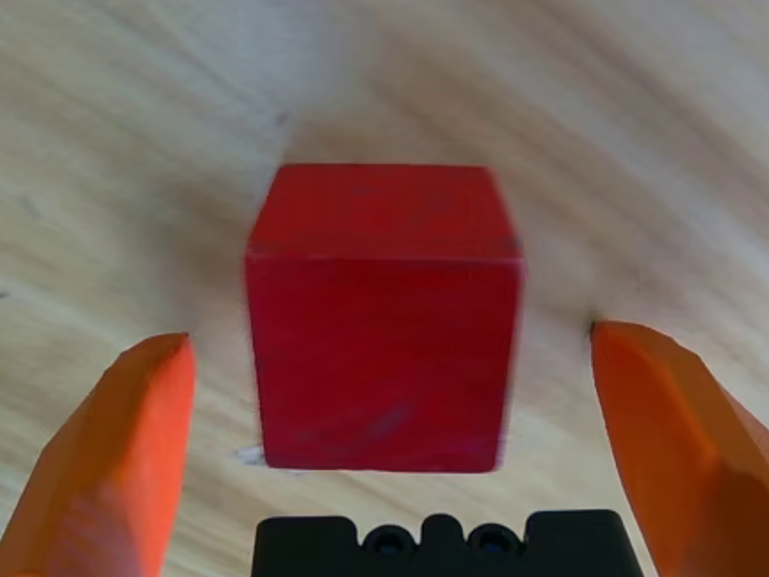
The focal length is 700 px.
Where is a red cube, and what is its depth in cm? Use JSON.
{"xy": [381, 266], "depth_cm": 9.8}
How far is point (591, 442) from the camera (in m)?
0.163
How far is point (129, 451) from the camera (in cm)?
10.4
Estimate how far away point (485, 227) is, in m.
0.105
